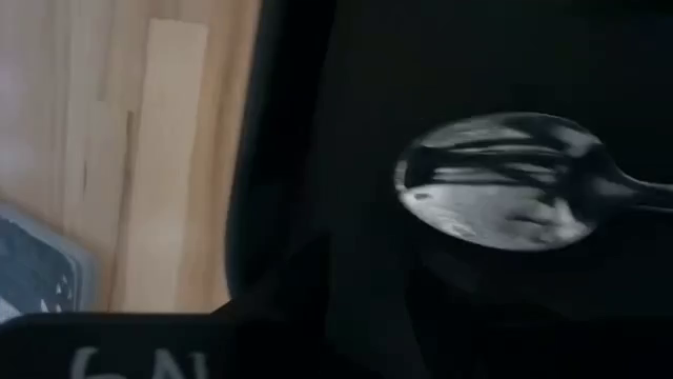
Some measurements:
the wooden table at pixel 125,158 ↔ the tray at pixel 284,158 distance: 10.5 centimetres.
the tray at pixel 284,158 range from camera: 14.6 centimetres.
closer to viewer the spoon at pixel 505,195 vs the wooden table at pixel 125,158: The spoon.
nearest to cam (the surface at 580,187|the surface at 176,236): The surface at 580,187.
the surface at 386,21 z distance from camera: 12.5 centimetres.
